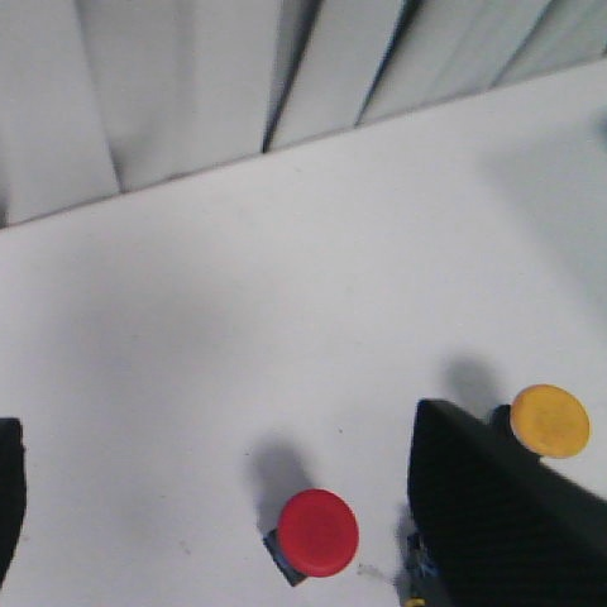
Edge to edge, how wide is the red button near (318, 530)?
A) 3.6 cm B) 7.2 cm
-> A) 3.6 cm
